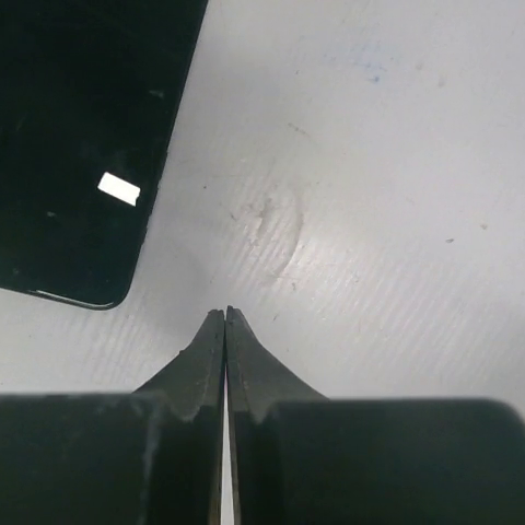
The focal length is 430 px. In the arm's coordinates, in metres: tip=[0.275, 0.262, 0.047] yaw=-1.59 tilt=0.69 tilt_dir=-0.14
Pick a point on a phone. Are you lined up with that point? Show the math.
Phone: pixel (78, 81)
Spot straight below the gripper: (217, 292)
Offset right in the image ≈ -0.052 m
Offset up in the image ≈ 0.083 m
Image right, in the arm's axes = (cos(yaw), sin(yaw)) = (cos(-1.59), sin(-1.59)) = (-0.019, -1.000)
Image up, in the arm's axes = (-sin(yaw), cos(yaw)) = (1.000, -0.019)
Move = offset right · image right + offset up · image up = -0.052 · (-0.019, -1.000) + 0.083 · (1.000, -0.019) = (0.084, 0.050) m
New position = tip + move = (0.275, 0.262) + (0.084, 0.050) = (0.359, 0.312) m
Length of the move = √(0.084² + 0.050²) = 0.098 m
Lined up (within 0.02 m)? 0.098 ≥ 0.02, so no
